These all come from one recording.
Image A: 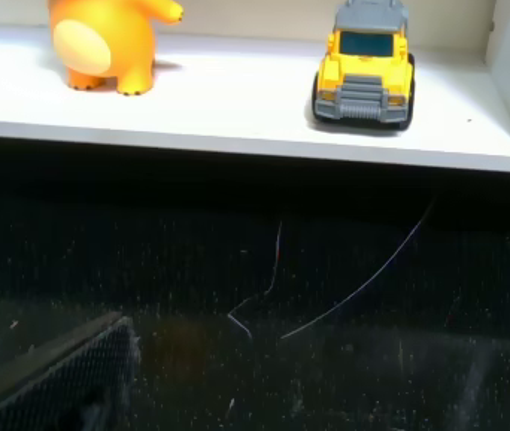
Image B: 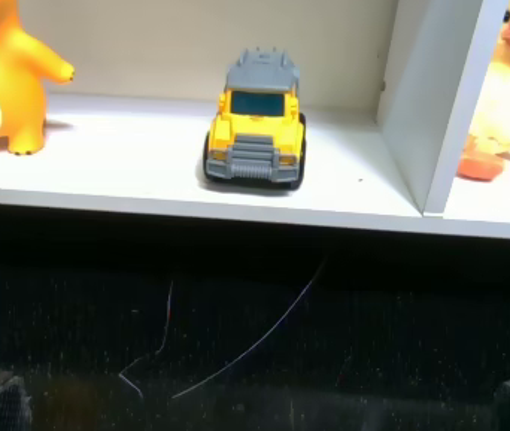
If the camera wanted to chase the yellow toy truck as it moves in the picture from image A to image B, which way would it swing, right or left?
Left.
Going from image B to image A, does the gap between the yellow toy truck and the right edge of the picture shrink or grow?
Shrink.
